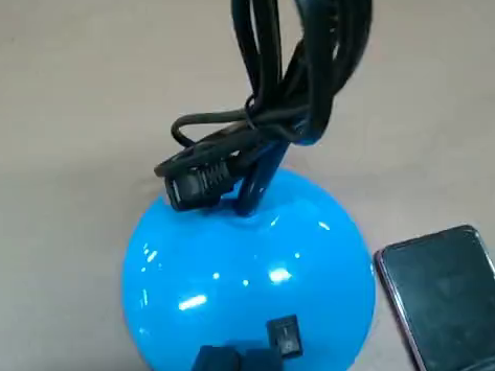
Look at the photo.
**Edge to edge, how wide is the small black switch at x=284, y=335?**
1.5 centimeters

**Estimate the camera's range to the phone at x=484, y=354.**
23.3 centimeters

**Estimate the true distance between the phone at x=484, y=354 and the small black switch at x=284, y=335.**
12.9 centimeters

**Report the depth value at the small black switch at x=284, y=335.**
18.7 centimeters

